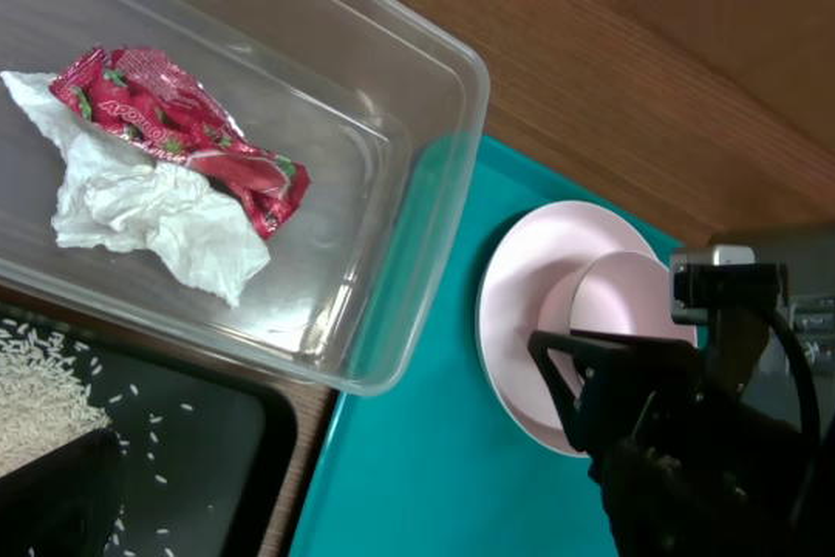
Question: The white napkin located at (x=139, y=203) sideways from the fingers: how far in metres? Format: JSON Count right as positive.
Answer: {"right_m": -0.116}

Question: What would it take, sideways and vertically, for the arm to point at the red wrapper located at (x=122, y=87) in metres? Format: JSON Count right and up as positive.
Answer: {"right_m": -0.123, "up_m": 0.049}

